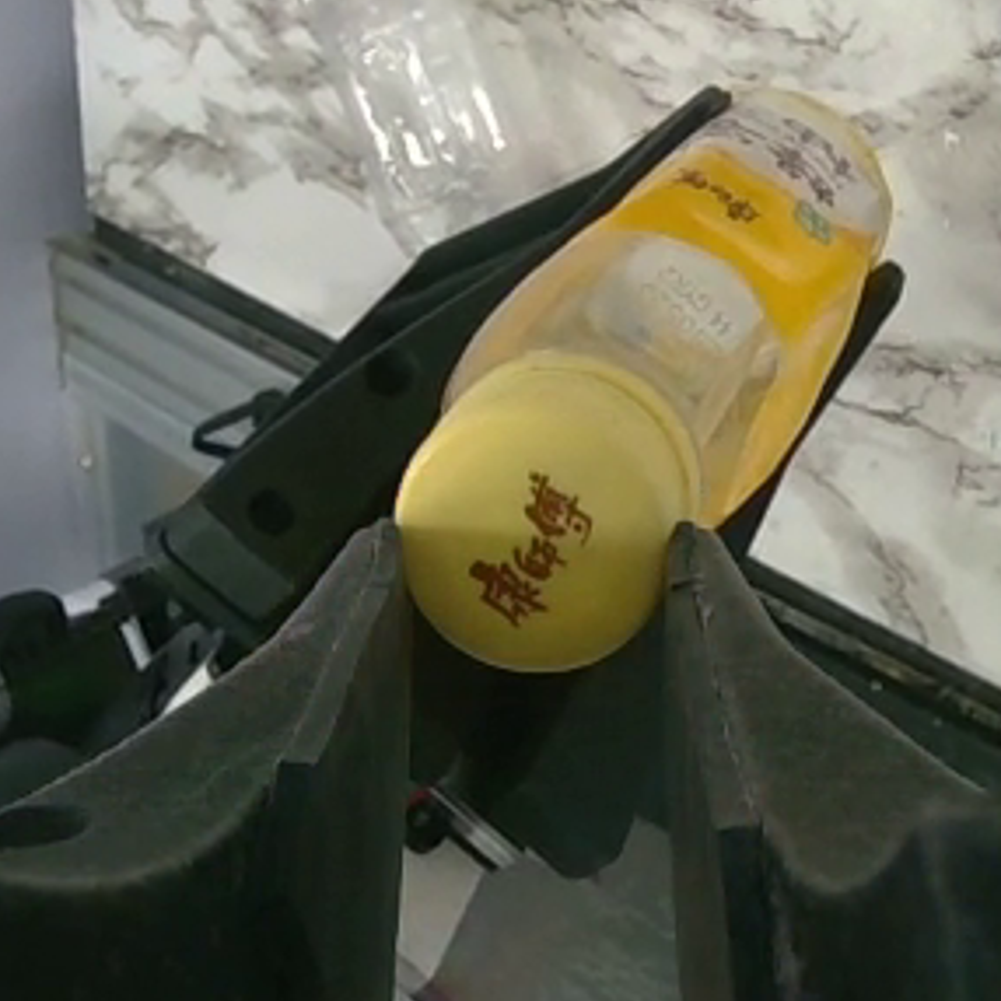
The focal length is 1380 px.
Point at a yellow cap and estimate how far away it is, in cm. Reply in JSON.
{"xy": [547, 491], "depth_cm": 14.1}
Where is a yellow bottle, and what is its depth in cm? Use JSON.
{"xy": [642, 386], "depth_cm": 14.9}
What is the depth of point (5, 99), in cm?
73.0
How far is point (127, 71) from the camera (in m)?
0.687
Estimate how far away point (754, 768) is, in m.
0.082
